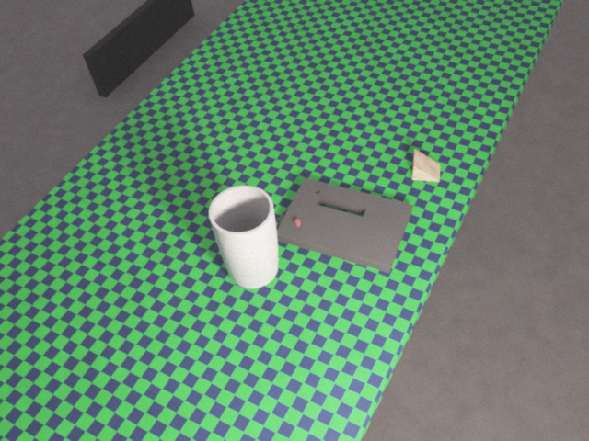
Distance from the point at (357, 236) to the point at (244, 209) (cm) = 20.6
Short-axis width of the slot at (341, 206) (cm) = 1.9
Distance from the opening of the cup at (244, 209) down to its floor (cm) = 15.0
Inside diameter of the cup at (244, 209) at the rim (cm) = 9.0
